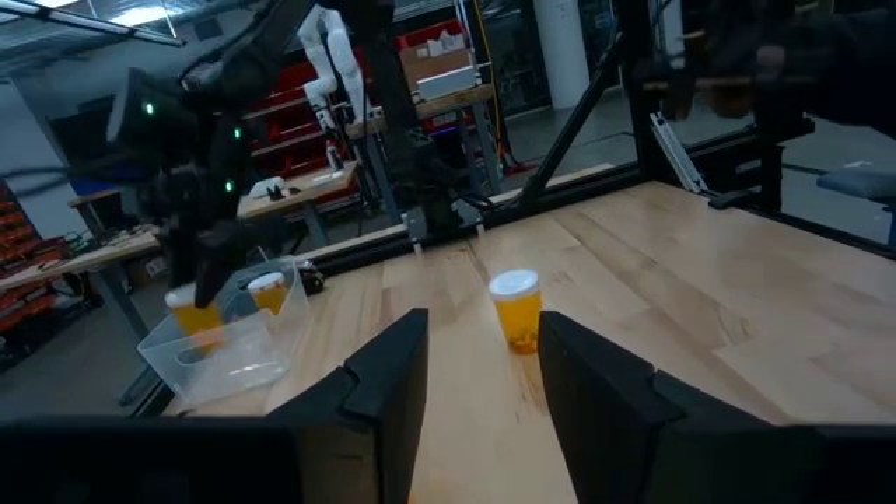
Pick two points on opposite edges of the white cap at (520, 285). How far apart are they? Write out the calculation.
True size ≈ 4.5 cm
Edge pixels: (489, 285), (538, 285)
Size in pixels = 538 - 489 = 49 px
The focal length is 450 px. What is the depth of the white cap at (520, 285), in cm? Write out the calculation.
Distance = focal length * true size / size in pixels = 450 * 4.5 / 49 = 41.3 cm
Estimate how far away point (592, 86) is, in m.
0.717
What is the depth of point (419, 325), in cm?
9.6
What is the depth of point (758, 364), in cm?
33.1
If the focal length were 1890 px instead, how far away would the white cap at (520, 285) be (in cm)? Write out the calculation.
Distance = focal length * true size / size in pixels = 1890 * 4.5 / 49 = 173.6 cm
